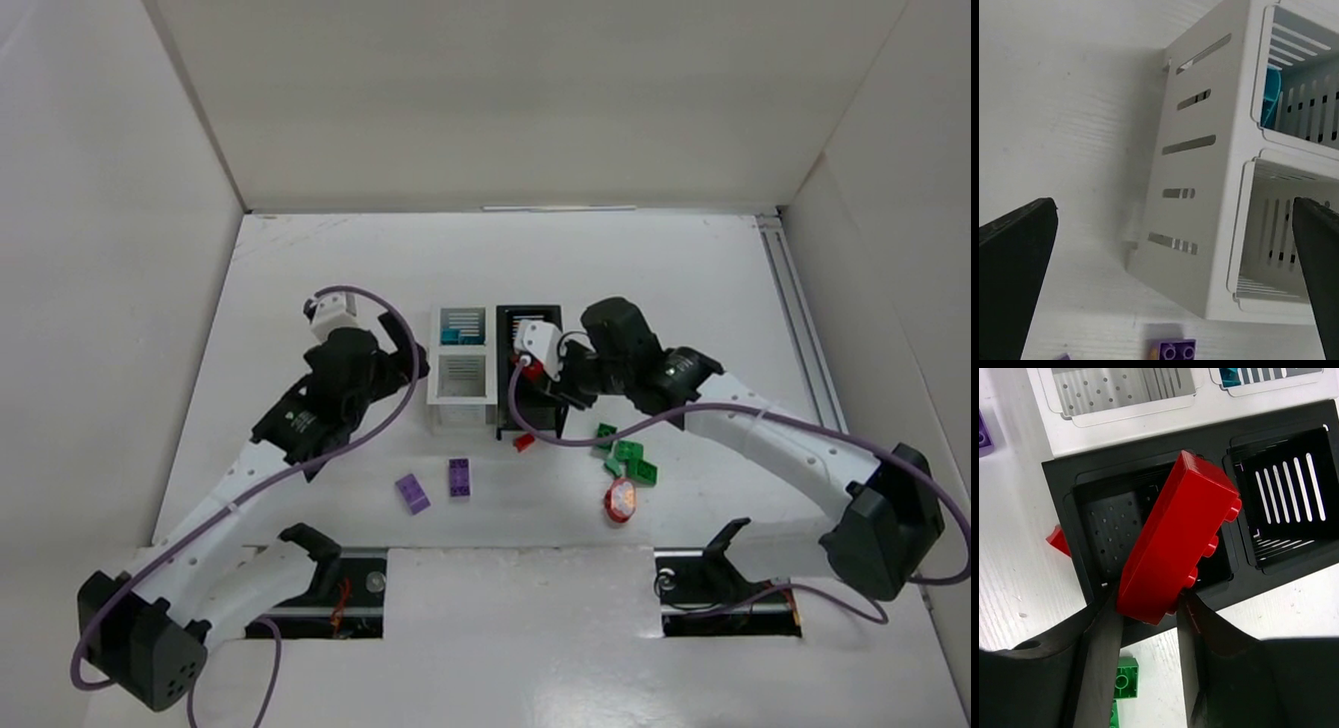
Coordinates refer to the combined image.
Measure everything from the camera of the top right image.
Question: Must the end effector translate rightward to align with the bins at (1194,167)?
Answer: Yes

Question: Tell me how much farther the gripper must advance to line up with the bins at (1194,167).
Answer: 6.7 cm

